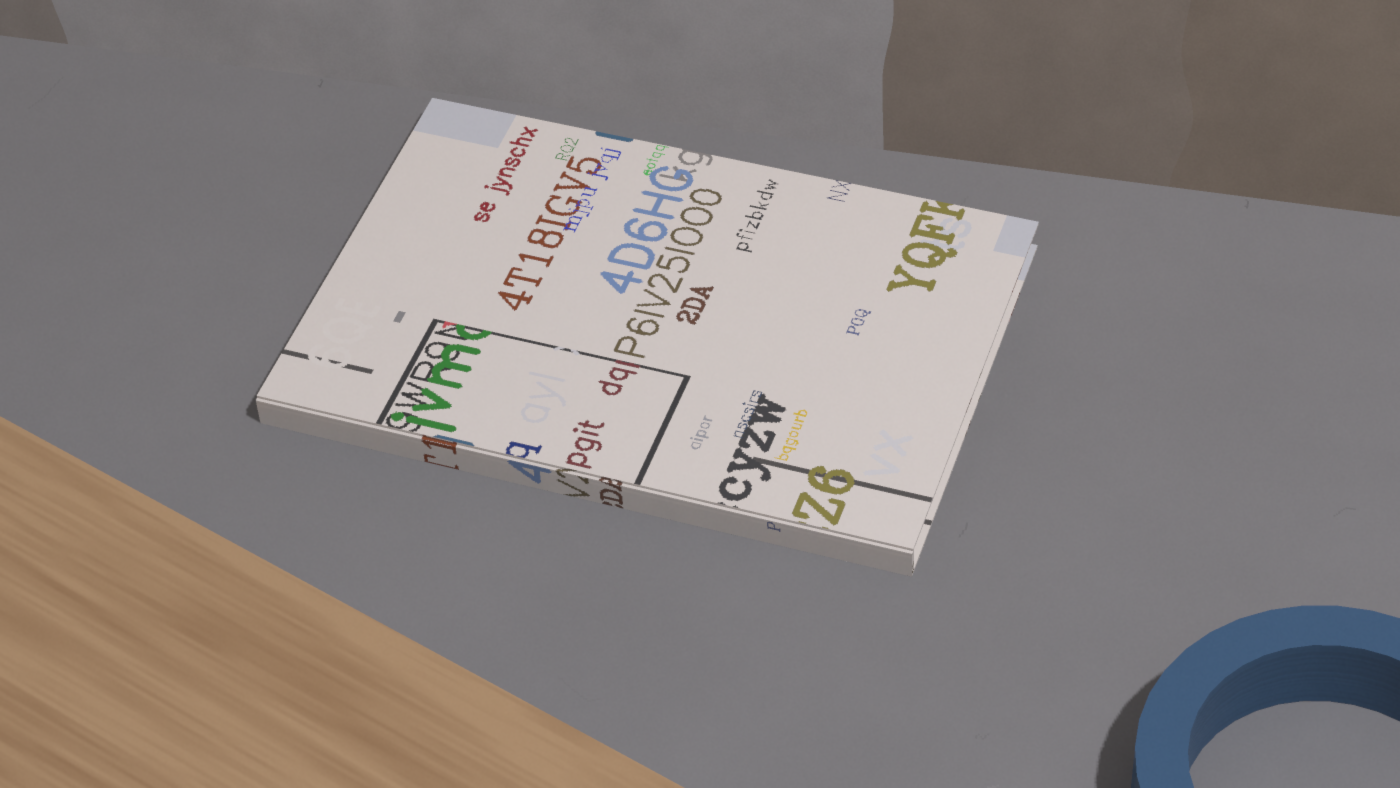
1. How far is the spot at pixel (x=613, y=135) from where the picture was taken? Round it.
99 centimeters or so.
2. If you stretched a string from the book at (x=660, y=332) straight to the spot at pixel (x=719, y=115), how long would it be? Round it.
Just about 38 centimeters.
3. distance camera the spot at pixel (x=533, y=61)
Round it.
Estimated at 129 centimeters.
4. How far back is the spot at pixel (x=572, y=104) relative to the spot at pixel (x=1182, y=712), as seen by the camera? Round it.
Estimated 50 centimeters.
5. How distant is the spot at pixel (x=384, y=547) from the spot at pixel (x=1182, y=712)? Round it.
~23 centimeters
6. Which is nearer to the camera, would you say: the spot at pixel (x=719, y=115) or the spot at pixel (x=384, y=547)?
The closer one is the spot at pixel (x=384, y=547).
7. depth of the book at (x=660, y=332)
Round it.
About 93 centimeters.
